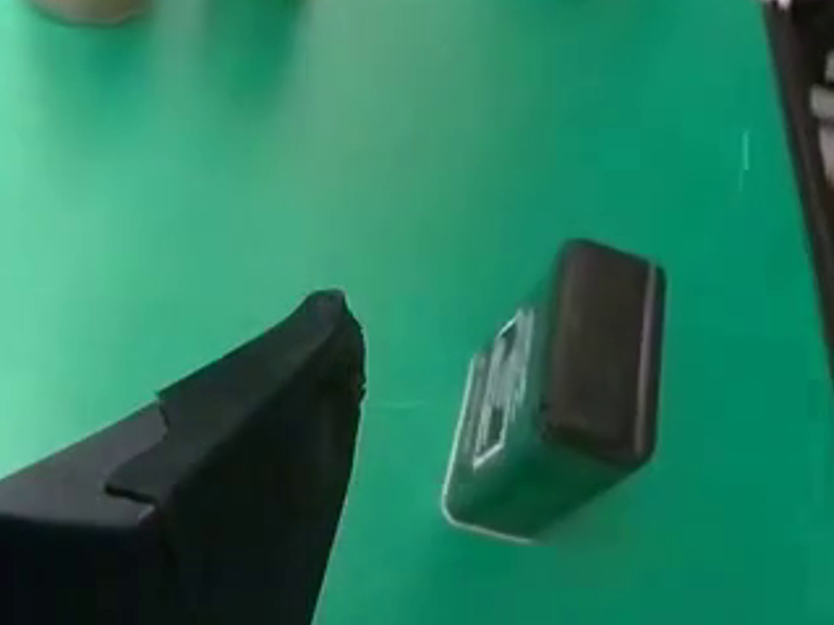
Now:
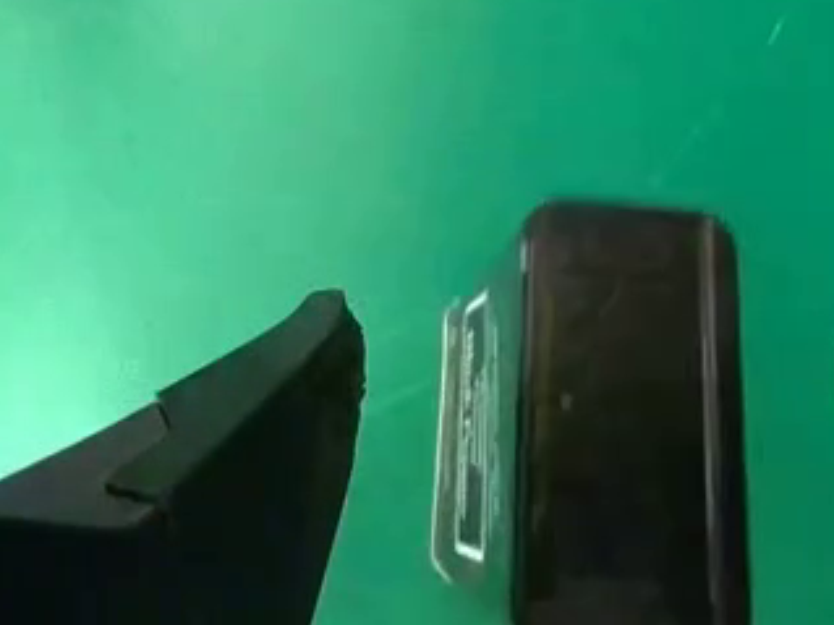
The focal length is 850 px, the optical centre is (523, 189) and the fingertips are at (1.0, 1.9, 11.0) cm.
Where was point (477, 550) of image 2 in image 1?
[497, 445]
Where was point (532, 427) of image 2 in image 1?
[552, 346]
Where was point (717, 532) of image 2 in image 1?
[640, 410]
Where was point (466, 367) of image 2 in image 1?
[495, 367]
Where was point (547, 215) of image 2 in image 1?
[572, 248]
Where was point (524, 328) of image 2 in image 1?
[553, 306]
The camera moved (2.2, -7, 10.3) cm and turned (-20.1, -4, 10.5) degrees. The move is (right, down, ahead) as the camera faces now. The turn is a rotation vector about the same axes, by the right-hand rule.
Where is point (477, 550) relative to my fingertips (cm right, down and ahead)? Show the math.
Match in image 1: (497, 445)
Lens distortion: small
With the camera's turn undone = (497, 445) rotated by (20.1, 4, -10.5) degrees = (575, 136)
Disparity in y = 136 - 550 = -414 px
Pixels from centre = 136 - 189 = -53 px
Depth = (focal length * move down - pixels from centre * move ahead) / disparity = (850 * (-7) - (-53) * 10.3) / (-414) = (-5950 - (-545.9)) / (-414) = -5404.1 / (-414) = 13.1 cm
Right of the camera = (x - centre x) * depth / focal length = (477 - 523) * 13.1 / 850 = -0.7 cm
Down from the camera = (y - centre y) * depth / focal length = (550 - 189) * 13.1 / 850 = 5.6 cm
From the fingertips = (right, down, depth) - fingertips = (-0.7, 5.6, 13.1) - (1.0, 1.9, 11.0) = (-1.7, 3.7, 2.1) cm
Would closing now pinch that exact spot? no
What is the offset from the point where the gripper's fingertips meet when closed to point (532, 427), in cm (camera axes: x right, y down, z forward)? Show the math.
Match in image 1: (552, 346)
Lens distortion: small
With the camera's turn undone = (552, 346) rotated by (20.1, 4, -10.5) degrees = (613, 33)
Disparity in y = 33 - 427 = -394 px
Pixels from centre = 33 - 189 = -156 px
Depth = (focal length * move down - pixels from centre * move ahead) / disparity = (850 * (-7) - (-156) * 10.3) / (-394) = (-5950 - (-1606.8)) / (-394) = -4343.2 / (-394) = 11.0 cm
Right of the camera = (x - centre x) * depth / focal length = (532 - 523) * 11.0 / 850 = 0.1 cm
Down from the camera = (y - centre y) * depth / focal length = (427 - 189) * 11.0 / 850 = 3.1 cm
From the fingertips = (right, down, depth) - fingertips = (0.1, 3.1, 11.0) - (1.0, 1.9, 11.0) = (-0.9, 1.2, 0.0) cm
Would closing now pinch that exact spot? maybe
